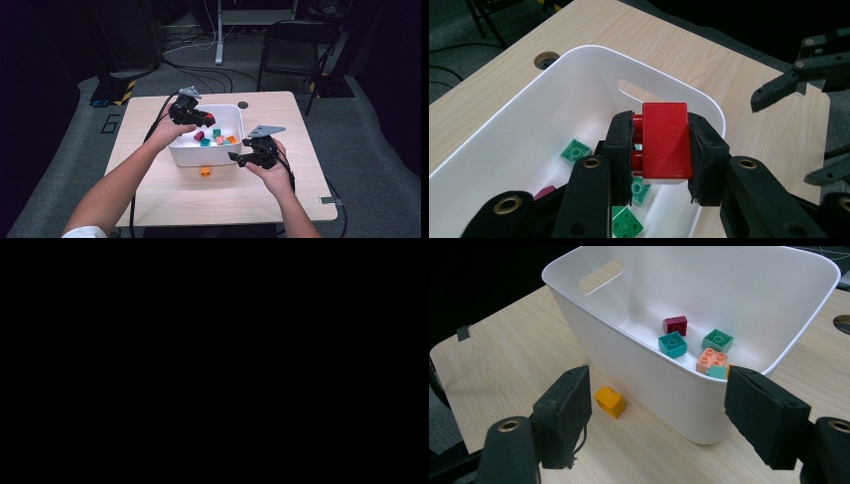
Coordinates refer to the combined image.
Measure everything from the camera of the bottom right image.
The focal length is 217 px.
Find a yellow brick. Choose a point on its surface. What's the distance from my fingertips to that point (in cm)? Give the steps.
Where the fingertips would meet: at (656, 377), depth ~ 11.2 cm
Yellow brick: at (609, 401), depth ~ 26.4 cm
Ahead = object depth - fingertip depth = 26.4 - 11.2 = 15.2 cm
Right of the fingertips ~ -4.5 cm
Down from the fingertips ~ 3.8 cm
Straight-line distance = sqrt(ahead**2 + right**2 + down**2) = sqrt(15.2**2 + (-4.5)**2 + 3.8**2) = 16.3 cm
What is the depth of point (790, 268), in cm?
21.5
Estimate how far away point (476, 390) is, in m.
0.341
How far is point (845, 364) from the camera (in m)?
0.289
